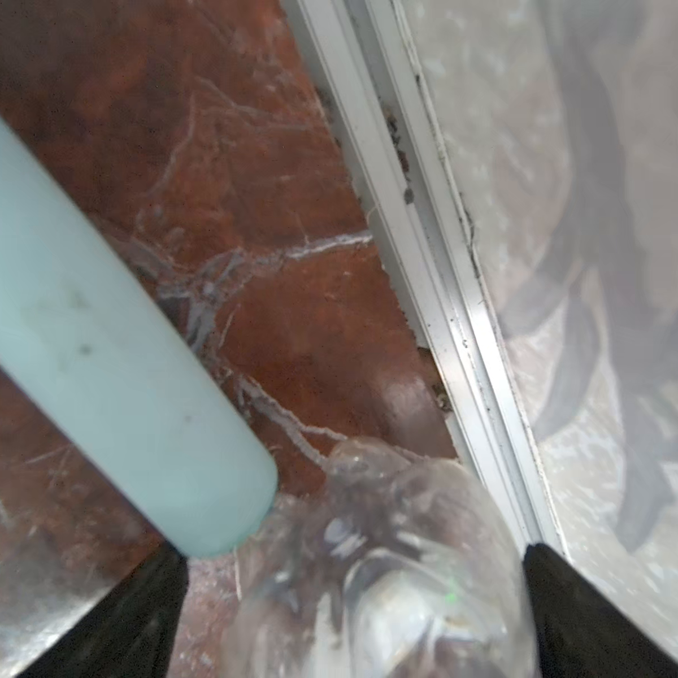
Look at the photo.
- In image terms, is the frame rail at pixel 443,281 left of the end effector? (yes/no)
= no
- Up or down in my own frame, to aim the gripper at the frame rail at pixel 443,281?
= up
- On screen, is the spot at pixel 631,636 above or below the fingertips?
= below
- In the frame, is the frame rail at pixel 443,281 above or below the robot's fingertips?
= above
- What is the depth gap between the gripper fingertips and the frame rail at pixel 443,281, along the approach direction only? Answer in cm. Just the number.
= 9.4
